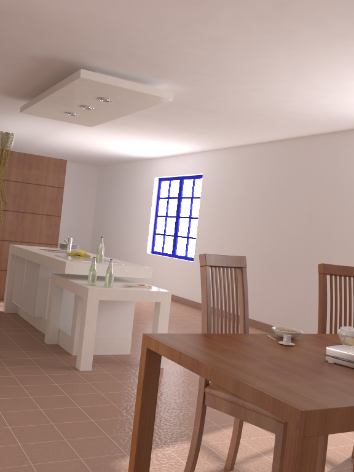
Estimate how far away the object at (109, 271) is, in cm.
441.1
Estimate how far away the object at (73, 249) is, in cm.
665.0
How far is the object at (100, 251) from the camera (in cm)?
500.8
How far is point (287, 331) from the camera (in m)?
2.35
